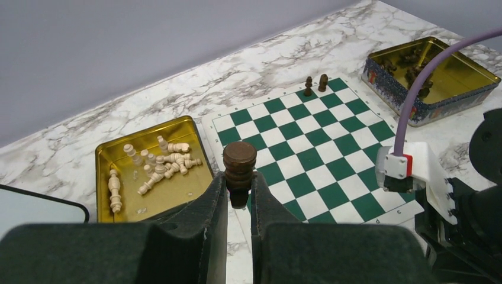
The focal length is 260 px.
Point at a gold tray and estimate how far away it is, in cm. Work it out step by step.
Location: (176, 190)
Opposite edges: (97, 190), (205, 153)
Size in pixels = √((205 - 97)² + (190 - 153)²) = 114 px
Real size ≈ 17.7 cm
Distance from the camera = focal length · real size / size in pixels = 260 · 17.7 / 114 = 40.4 cm
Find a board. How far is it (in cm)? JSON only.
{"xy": [318, 134], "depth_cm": 47.5}
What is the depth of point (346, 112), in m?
0.504
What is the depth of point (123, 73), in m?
0.568
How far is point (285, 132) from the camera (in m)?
0.484
